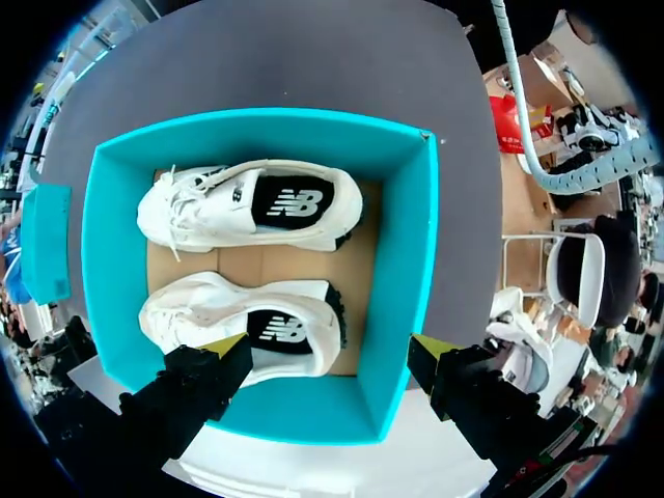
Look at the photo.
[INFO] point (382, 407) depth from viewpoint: 18 centimeters
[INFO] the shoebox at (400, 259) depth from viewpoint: 19 centimeters
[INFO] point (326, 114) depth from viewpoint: 14 centimeters
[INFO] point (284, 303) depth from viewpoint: 19 centimeters
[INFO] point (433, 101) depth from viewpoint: 27 centimeters
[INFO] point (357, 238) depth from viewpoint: 28 centimeters
